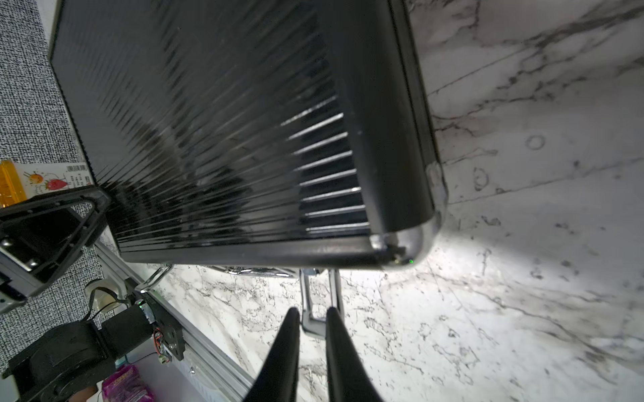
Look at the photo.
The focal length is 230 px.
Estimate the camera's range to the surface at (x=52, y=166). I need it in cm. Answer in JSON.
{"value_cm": 40.3}
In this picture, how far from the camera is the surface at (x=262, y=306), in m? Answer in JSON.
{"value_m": 0.222}
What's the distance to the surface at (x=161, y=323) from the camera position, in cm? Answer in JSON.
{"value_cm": 37.8}
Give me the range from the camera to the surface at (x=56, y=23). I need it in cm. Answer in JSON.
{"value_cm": 18.2}
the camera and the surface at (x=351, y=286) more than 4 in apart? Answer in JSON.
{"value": true}
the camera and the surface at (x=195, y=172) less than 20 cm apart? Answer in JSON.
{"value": true}
